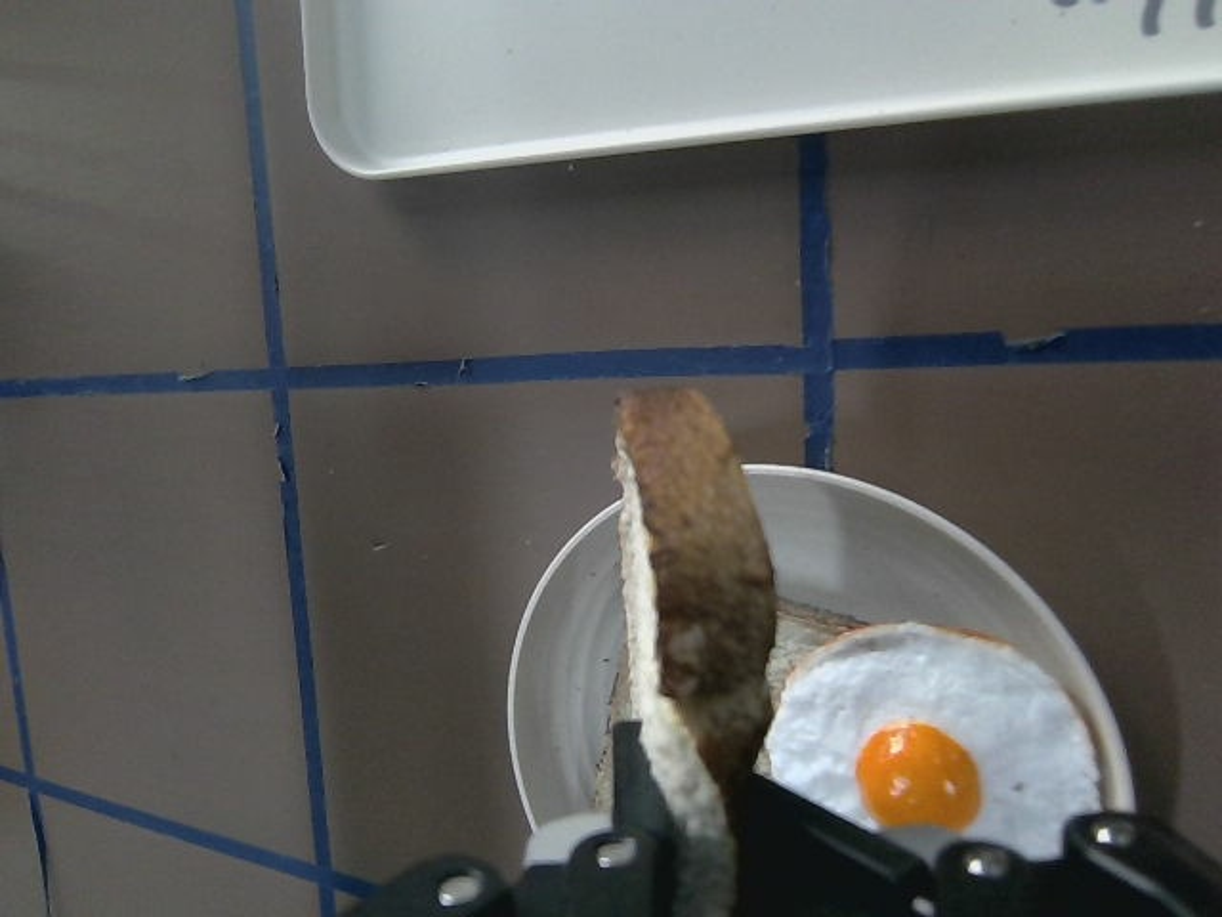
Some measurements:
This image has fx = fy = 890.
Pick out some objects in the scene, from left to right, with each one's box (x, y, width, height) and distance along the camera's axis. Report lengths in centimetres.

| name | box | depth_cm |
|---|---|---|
| white tray | [302, 0, 920, 178] | 34.1 |
| white bowl | [508, 466, 626, 361] | 27.4 |
| fried egg | [766, 623, 334, 237] | 25.4 |

